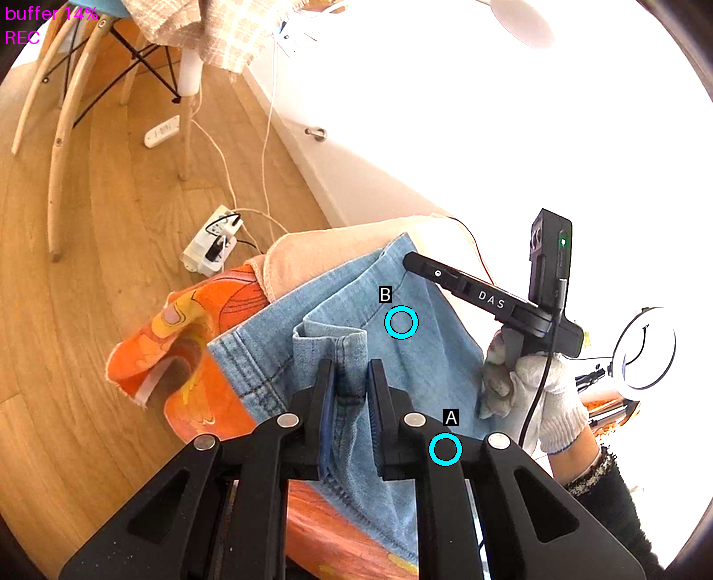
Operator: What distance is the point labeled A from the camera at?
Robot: 6.1 cm
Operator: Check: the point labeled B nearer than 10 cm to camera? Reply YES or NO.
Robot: NO
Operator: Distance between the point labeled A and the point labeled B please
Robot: 14.7 cm
